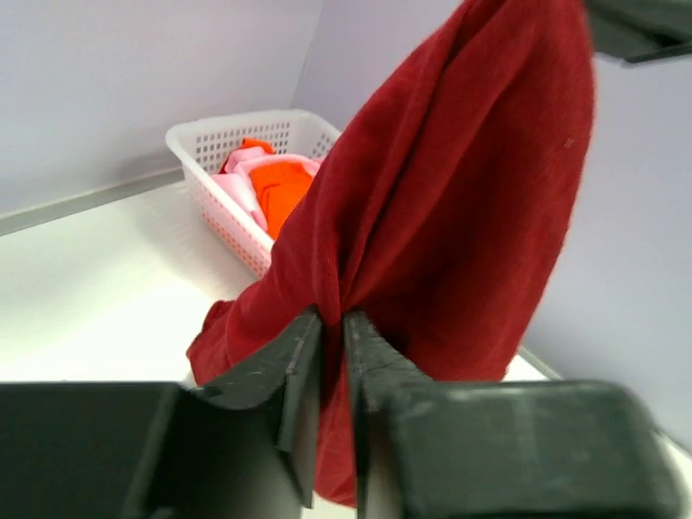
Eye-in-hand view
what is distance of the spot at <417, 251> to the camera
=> 5.2 in.
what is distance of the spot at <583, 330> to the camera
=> 24.5 in.
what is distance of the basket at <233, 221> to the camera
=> 18.4 in.
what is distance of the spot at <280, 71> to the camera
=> 26.5 in.
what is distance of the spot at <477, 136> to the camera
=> 4.6 in.
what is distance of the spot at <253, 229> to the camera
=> 17.0 in.
